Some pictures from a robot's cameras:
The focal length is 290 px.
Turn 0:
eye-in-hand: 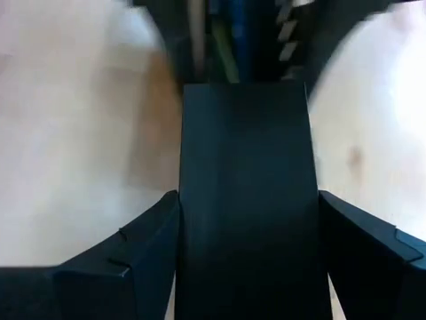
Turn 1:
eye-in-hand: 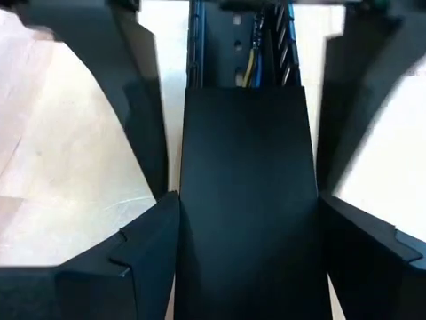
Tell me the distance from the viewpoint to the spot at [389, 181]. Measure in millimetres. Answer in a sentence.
I'd estimate 157 millimeters.
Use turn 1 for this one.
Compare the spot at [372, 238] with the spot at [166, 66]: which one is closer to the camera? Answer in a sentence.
The spot at [372, 238] is closest.
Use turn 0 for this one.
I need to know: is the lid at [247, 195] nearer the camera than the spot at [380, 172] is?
Yes.
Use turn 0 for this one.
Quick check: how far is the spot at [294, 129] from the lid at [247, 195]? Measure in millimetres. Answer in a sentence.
It's about 31 millimeters.
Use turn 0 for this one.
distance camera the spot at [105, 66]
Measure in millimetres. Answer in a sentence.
The depth is 182 millimeters.
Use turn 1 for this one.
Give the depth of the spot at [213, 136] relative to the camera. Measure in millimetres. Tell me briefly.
107 millimeters or so.
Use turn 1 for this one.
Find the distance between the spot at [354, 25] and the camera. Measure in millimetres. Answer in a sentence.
Its depth is about 105 millimeters.
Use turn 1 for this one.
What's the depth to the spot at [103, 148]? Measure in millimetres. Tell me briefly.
Estimated at 174 millimeters.
